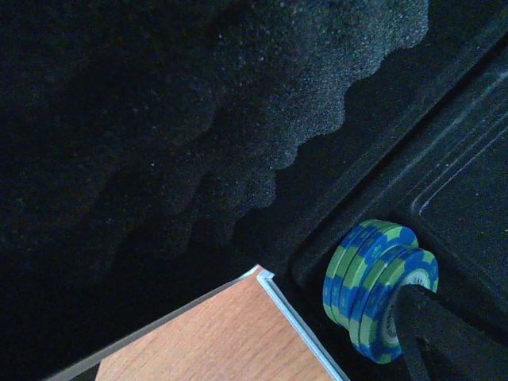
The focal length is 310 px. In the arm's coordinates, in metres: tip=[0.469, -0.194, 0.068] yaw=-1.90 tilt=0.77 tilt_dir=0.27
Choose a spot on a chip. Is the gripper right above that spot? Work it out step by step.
Chip: pixel (415, 267)
Where the gripper would land: (282, 294)
Offset right in the image ~ 0.045 m
Offset up in the image ~ 0.011 m
Image right, in the arm's axes = (cos(yaw), sin(yaw)) = (cos(-1.90), sin(-1.90)) = (-0.323, -0.946)
Image up, in the arm's axes = (-sin(yaw), cos(yaw)) = (0.946, -0.323)
Move = offset right * image right + offset up * image up = 0.045 * (-0.323, -0.946) + 0.011 * (0.946, -0.323) = (-0.004, -0.046) m
Goal = tip + move = (0.469, -0.194) + (-0.004, -0.046) = (0.465, -0.240) m
Distance to move = sqrt((-0.004)**2 + (-0.046)**2) = 0.046 m
Lined up (within 0.02 m)? 0.046 >= 0.02, so no
